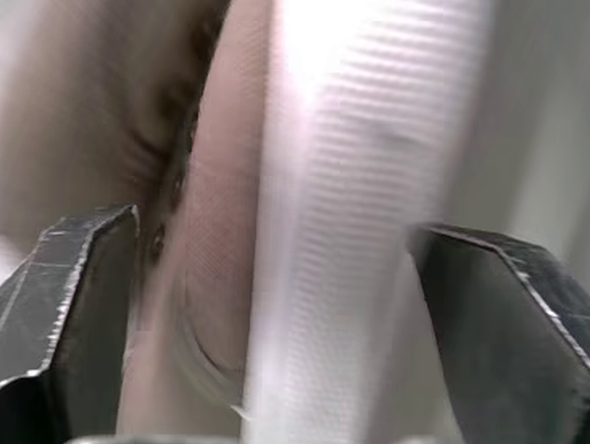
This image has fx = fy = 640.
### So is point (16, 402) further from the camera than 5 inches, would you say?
no

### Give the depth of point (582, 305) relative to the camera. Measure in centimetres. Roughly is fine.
8 centimetres

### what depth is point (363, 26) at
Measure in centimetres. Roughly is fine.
8 centimetres

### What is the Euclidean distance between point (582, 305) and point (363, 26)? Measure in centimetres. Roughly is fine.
4 centimetres

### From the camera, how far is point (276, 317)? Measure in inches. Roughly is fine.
4 inches

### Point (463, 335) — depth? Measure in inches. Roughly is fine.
4 inches

